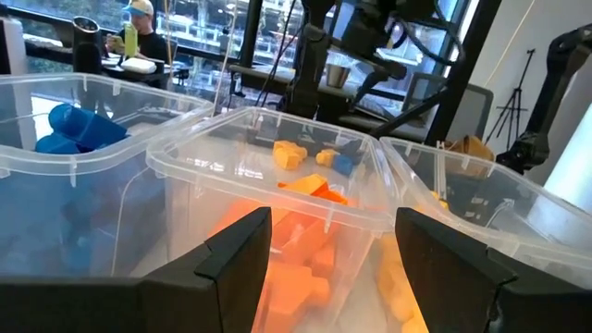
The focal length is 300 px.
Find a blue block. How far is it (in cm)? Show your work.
Position in the image: (77, 123)
Edges: (78, 143), (93, 112)
Size in pixels = sqrt((93 - 78)**2 + (143 - 112)**2) = 34 px
True size ~ 3.3 cm
Depth = focal length * true size / size in pixels = 300 * 3.3 / 34 = 29.1 cm
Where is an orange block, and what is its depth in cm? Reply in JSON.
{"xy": [324, 258], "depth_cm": 21.9}
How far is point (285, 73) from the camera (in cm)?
111.3
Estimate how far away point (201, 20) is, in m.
3.269
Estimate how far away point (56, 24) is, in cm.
304.0
